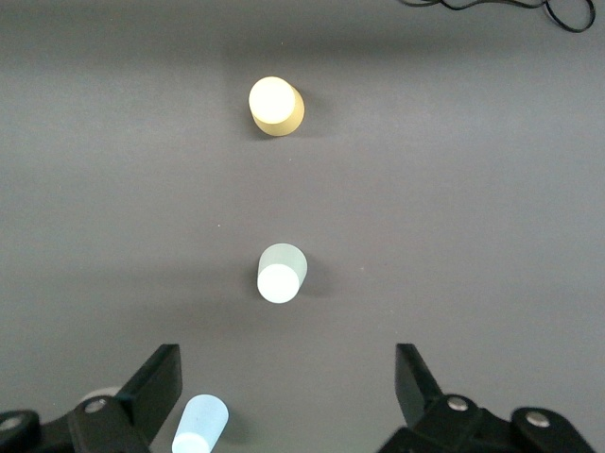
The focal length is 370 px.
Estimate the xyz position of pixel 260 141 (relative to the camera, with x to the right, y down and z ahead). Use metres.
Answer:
(-0.066, -0.129, 0.543)

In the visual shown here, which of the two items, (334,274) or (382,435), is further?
(382,435)

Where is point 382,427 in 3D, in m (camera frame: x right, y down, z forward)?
(0.134, 0.347, 0.628)

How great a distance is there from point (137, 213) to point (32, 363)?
330 millimetres

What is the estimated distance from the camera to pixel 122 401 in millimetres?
113

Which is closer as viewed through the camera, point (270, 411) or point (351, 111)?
point (351, 111)

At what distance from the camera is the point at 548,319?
586 mm

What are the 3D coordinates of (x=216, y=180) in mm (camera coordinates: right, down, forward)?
(-134, -72, 555)

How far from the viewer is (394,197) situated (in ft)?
1.82

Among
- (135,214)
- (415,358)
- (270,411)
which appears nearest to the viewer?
(415,358)

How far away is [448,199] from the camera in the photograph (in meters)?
0.55

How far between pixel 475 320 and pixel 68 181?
26.74 inches

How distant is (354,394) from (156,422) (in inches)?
21.80

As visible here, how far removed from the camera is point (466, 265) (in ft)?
1.88

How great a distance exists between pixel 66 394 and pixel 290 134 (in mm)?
587

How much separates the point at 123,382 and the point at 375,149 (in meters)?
0.57

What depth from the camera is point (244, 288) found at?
23.08 inches

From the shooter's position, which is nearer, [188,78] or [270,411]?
[188,78]

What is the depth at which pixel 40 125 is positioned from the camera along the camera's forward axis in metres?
0.55

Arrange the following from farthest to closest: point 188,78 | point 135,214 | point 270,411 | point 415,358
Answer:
point 270,411
point 135,214
point 188,78
point 415,358

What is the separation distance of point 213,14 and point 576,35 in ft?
1.67

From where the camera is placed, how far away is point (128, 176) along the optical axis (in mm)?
556

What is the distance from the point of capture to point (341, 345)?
60.1cm
